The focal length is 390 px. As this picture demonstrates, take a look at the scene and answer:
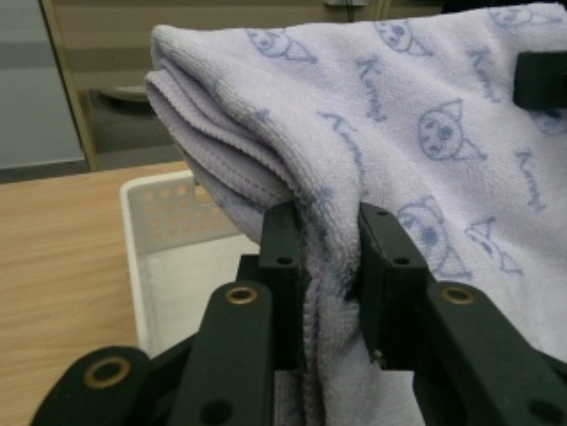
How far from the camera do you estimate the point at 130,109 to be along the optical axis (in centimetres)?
184.5

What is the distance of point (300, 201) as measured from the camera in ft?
0.326

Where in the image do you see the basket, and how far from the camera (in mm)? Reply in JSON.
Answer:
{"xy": [167, 233], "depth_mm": 379}

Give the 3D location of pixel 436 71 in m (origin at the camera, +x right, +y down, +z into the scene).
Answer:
(0.068, -0.062, 0.168)

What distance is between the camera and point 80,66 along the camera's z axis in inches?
48.49

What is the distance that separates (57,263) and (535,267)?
0.385 m

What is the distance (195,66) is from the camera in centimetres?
10.9

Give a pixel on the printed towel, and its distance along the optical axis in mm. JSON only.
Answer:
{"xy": [443, 149], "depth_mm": 155}

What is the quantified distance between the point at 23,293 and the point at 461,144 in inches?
14.45

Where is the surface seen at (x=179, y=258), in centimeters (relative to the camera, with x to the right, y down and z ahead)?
(-10.3, 4.5, 38.3)

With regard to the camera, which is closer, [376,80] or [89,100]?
[376,80]

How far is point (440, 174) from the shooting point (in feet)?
0.505

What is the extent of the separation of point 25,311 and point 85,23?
1.134 metres

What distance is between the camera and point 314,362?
3.66 inches

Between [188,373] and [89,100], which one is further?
[89,100]

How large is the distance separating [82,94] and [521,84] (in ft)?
5.078

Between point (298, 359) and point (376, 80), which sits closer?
point (298, 359)

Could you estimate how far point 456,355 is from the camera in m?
0.058

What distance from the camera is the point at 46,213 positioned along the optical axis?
0.419 metres
